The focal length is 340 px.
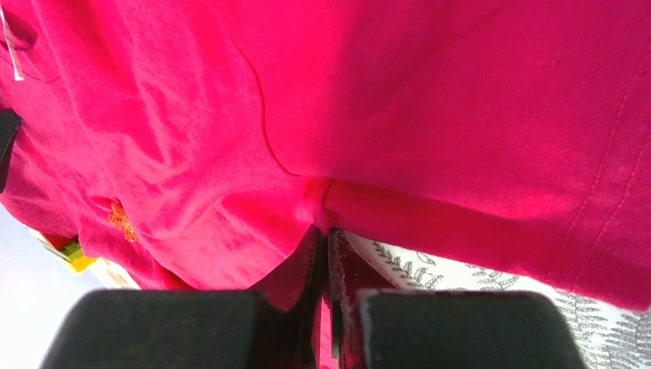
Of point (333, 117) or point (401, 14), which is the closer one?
point (401, 14)

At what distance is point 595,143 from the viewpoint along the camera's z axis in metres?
0.09

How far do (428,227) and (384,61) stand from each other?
0.06m

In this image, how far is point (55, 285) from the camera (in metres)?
0.64

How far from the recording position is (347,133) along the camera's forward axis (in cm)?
12.3

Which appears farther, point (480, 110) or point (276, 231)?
point (276, 231)

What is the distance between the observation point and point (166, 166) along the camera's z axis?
0.652 feet

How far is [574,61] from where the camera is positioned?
0.08 m

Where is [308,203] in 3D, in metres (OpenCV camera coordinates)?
(-0.008, 0.009, 0.149)

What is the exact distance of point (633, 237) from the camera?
93 millimetres

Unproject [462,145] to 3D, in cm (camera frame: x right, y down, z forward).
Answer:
(4.4, -1.2, 10.6)

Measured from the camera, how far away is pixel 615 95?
3.16 inches

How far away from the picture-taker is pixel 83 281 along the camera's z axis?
68.0 centimetres

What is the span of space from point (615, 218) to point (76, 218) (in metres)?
0.48

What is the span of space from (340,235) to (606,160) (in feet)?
0.27

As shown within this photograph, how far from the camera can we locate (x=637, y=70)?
76 millimetres

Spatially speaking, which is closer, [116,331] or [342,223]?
[116,331]

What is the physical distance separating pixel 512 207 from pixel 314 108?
0.250 ft

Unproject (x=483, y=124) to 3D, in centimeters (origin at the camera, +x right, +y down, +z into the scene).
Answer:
(4.7, -1.8, 9.9)

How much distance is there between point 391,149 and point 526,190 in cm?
4.4

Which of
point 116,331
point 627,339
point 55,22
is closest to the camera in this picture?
point 116,331

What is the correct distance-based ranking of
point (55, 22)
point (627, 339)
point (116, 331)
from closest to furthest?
point (116, 331) → point (627, 339) → point (55, 22)

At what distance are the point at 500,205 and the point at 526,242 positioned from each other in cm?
1.6
